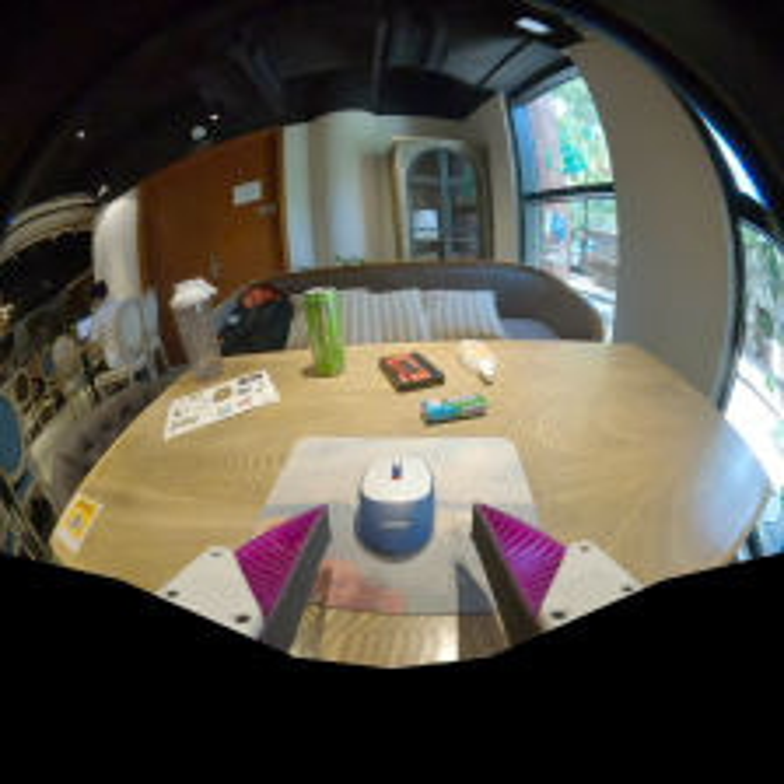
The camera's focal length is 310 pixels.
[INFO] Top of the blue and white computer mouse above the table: 45mm
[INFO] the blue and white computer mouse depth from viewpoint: 233mm
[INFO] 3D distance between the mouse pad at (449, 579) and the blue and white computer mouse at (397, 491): 83mm
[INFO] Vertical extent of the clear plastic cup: 198mm
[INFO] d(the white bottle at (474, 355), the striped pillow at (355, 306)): 920mm
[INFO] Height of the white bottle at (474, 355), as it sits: 20mm
